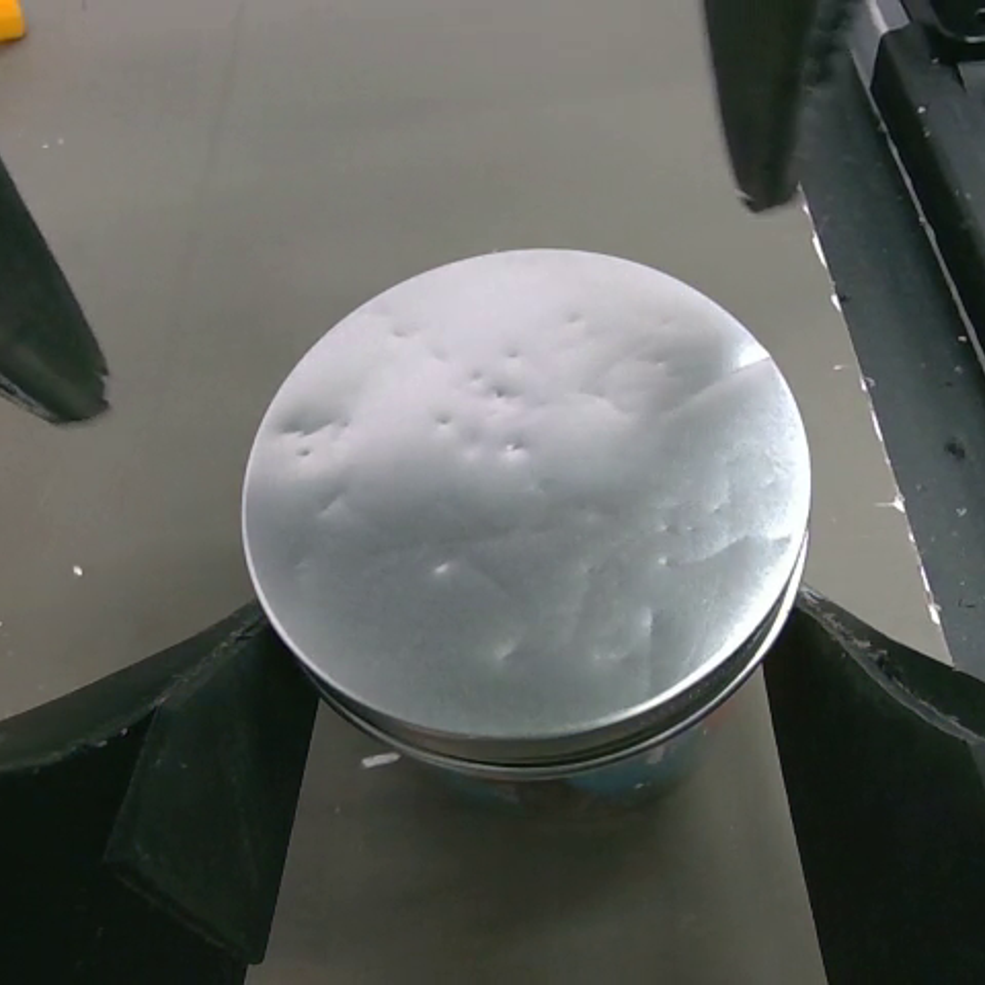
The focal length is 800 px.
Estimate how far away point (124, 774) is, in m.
0.078
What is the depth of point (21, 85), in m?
0.292
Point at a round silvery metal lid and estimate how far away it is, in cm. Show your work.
Pixel: (528, 493)
Endpoints: (311, 670), (750, 336)
Apparent size = √((750 − 311)² + (670 − 336)²) = 552 px
Real size ≈ 7.8 cm
Distance from the camera = focal length × real size ÷ apparent size = 800 × 7.8 ÷ 552 = 11.3 cm
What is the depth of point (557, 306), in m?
0.126
